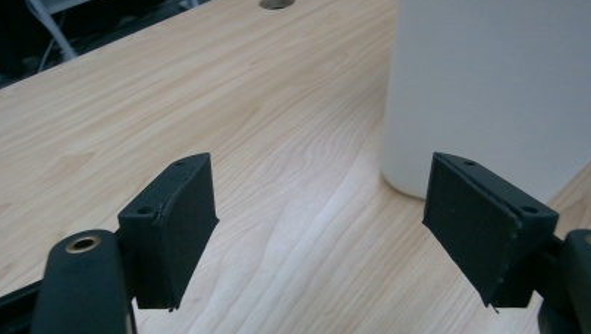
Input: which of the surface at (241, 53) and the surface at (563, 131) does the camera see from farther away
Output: The surface at (241, 53)
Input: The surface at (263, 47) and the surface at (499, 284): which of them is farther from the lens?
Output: The surface at (263, 47)
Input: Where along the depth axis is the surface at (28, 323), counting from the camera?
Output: About 6.0 cm
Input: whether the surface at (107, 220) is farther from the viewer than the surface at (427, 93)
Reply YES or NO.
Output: YES
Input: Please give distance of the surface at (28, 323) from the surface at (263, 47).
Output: About 34.0 cm
